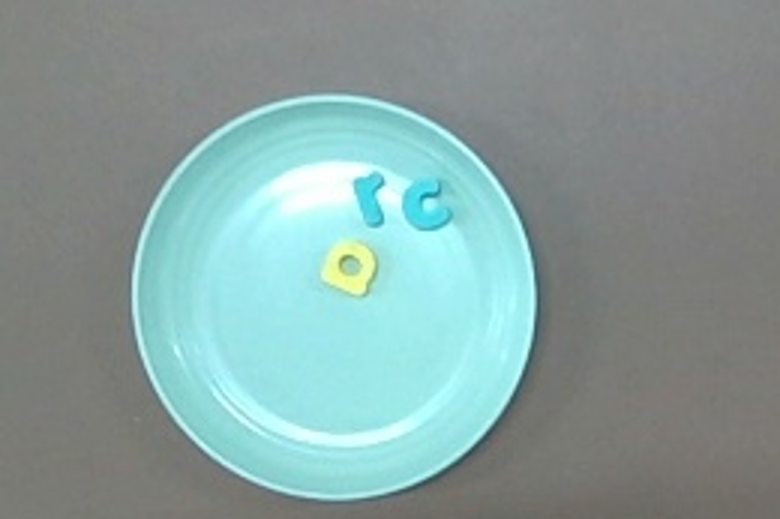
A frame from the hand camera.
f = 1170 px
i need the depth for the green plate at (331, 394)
59.1 centimetres
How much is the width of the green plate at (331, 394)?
19.9 centimetres
